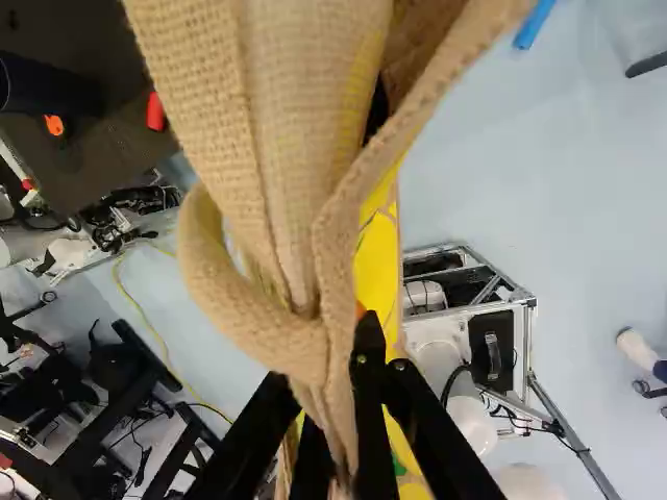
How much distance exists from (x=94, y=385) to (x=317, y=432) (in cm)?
238.1

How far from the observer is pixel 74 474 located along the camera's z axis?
987mm

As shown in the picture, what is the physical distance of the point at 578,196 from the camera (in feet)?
3.431

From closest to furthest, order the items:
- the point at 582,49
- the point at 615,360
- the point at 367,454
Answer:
1. the point at 367,454
2. the point at 582,49
3. the point at 615,360

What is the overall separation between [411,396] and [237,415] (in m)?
2.087

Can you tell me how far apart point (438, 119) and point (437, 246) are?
533mm

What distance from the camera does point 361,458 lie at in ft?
0.282

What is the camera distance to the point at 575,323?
1.258 m

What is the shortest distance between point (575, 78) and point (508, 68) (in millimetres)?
262

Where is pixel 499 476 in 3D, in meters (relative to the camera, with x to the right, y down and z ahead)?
(0.247, 0.342, 0.382)

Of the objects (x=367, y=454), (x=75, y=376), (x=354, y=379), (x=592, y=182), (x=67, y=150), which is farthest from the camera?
(x=75, y=376)

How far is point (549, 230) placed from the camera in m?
1.107

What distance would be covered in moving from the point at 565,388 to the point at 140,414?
109.91 inches

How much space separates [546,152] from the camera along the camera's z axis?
3.267 ft

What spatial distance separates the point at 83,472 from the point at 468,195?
2.120 m

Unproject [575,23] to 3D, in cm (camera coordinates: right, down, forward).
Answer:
(83.2, -84.8, 83.4)

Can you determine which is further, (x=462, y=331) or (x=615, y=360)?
(x=615, y=360)

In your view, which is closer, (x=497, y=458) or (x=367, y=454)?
(x=367, y=454)

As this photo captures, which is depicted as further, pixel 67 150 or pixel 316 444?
pixel 67 150

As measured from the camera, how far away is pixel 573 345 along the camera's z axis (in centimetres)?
130.6

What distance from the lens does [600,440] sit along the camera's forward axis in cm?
153.8

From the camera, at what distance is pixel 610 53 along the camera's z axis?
2.805ft

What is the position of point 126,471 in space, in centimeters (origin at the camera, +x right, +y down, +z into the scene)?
(-194.9, 190.3, 213.8)
